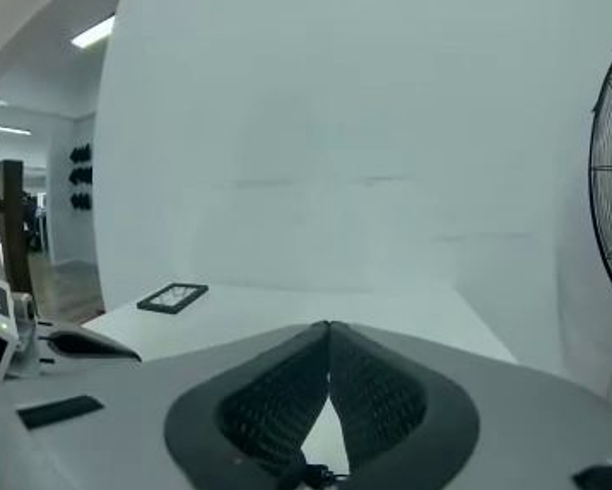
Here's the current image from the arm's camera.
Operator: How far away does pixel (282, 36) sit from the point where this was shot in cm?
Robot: about 57.0 cm
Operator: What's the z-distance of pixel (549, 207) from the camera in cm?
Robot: about 50.4 cm
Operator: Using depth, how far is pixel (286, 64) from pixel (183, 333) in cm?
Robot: about 67.9 cm
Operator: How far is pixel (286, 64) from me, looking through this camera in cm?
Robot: about 58.4 cm
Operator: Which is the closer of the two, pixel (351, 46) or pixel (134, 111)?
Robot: pixel (351, 46)
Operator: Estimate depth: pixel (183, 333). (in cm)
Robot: about 47.7 cm
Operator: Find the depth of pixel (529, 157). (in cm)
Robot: about 49.4 cm
